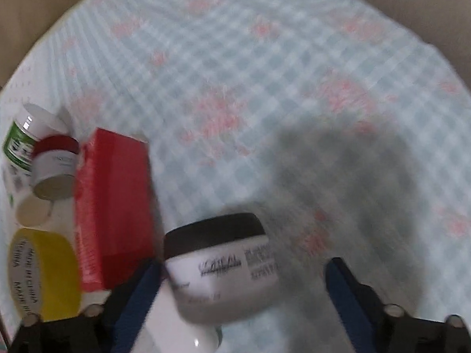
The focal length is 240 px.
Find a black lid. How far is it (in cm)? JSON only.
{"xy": [215, 231], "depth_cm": 10.9}
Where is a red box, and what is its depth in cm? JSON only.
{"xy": [112, 192], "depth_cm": 13.6}
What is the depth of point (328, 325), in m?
0.120
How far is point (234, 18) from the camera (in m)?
0.184
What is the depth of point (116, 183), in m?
0.140
